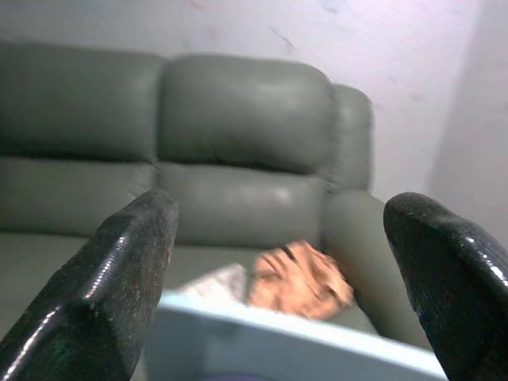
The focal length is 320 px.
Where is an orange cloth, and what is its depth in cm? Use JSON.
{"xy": [298, 281], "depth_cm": 76.1}
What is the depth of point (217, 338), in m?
0.373
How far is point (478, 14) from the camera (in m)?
1.062
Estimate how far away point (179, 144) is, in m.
0.924
